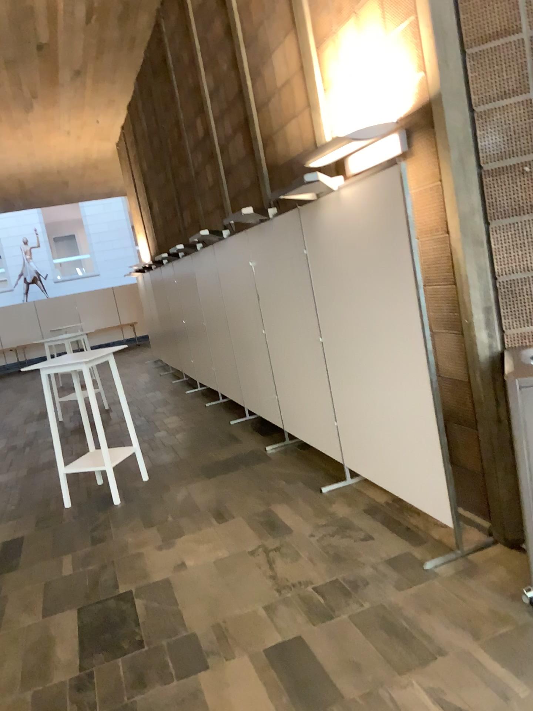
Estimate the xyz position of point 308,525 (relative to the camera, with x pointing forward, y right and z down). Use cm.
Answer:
(358, 26, 108)

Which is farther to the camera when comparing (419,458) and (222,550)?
(222,550)

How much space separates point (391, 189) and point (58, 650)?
274 cm

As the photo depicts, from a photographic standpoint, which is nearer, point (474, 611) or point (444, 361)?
point (474, 611)

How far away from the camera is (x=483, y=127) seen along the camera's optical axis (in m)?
2.65

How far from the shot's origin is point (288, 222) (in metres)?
4.02

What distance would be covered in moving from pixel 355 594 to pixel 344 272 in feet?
5.65

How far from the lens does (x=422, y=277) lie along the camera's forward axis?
3.06 meters

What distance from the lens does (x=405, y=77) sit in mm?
2891

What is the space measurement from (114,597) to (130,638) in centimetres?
45

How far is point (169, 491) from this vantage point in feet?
15.1

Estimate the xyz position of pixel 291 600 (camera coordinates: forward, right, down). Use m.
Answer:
(2.81, 0.13, 1.21)

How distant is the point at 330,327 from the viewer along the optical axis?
12.3 ft

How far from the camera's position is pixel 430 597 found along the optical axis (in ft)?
8.64

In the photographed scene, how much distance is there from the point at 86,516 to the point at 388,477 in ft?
7.64

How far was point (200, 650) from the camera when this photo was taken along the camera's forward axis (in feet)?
8.41

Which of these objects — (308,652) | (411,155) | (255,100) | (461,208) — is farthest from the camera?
(255,100)

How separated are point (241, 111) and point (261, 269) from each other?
1396 millimetres

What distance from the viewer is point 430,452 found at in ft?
9.75

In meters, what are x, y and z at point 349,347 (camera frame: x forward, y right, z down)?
(3.55, 0.51, 0.00)

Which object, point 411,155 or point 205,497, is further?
point 205,497

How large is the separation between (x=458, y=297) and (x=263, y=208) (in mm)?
1775

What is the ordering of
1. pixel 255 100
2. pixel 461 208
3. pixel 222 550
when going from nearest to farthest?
pixel 461 208 → pixel 222 550 → pixel 255 100
